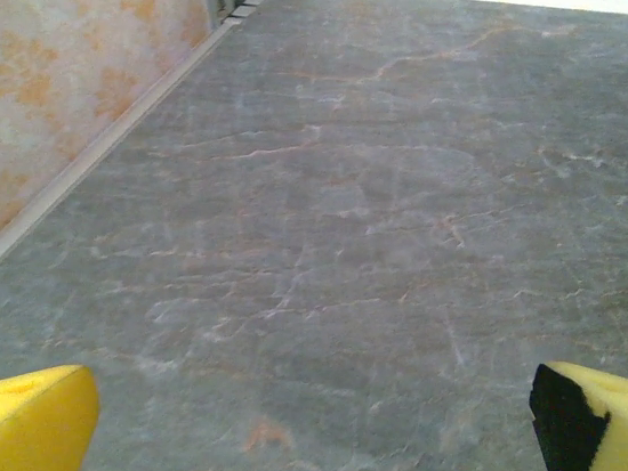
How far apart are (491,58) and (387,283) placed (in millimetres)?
236

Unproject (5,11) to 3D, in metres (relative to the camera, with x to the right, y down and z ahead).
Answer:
(-0.197, -0.143, 0.275)

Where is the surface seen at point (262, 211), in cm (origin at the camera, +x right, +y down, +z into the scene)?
(-3.0, -1.4, 25.4)

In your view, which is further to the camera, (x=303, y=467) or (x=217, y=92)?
(x=217, y=92)

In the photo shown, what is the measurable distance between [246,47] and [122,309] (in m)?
0.258

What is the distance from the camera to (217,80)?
345 mm

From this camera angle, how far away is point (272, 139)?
11.62 inches

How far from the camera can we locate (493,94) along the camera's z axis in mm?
322

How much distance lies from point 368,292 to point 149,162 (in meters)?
0.165

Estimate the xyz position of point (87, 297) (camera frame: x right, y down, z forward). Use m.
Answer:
(-0.113, 0.031, 0.220)

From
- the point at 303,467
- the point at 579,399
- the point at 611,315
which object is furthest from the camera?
the point at 611,315

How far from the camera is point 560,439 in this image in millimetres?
86

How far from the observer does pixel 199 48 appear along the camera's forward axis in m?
0.404

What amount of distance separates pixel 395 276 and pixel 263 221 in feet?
0.257

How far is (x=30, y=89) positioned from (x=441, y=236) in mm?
293

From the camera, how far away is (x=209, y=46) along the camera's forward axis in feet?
1.289

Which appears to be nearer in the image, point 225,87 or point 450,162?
point 450,162

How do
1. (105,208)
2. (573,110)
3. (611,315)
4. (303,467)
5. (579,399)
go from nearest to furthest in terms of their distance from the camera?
(579,399), (303,467), (611,315), (105,208), (573,110)

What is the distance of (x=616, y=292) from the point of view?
21.4 cm

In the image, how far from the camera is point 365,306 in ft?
0.699

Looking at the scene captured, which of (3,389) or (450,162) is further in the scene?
(450,162)

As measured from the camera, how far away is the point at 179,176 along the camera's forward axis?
0.275 meters

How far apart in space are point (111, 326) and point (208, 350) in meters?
0.050
